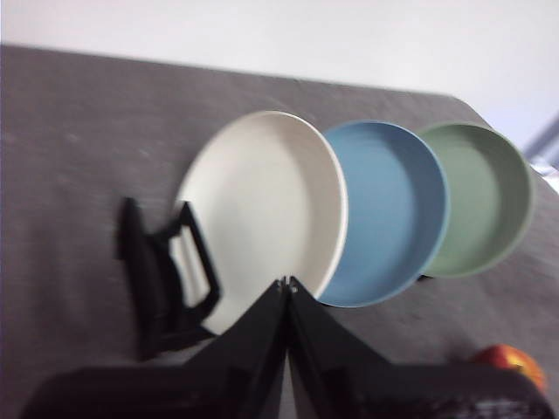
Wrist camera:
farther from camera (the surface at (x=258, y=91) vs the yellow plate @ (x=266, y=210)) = the surface at (x=258, y=91)
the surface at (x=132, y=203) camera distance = 35.5 centimeters
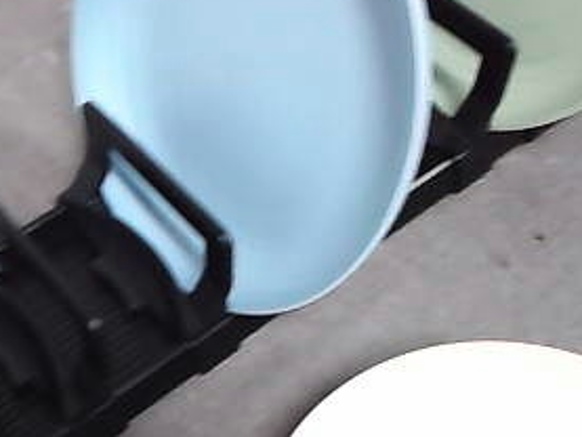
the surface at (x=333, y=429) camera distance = 40.1 centimeters
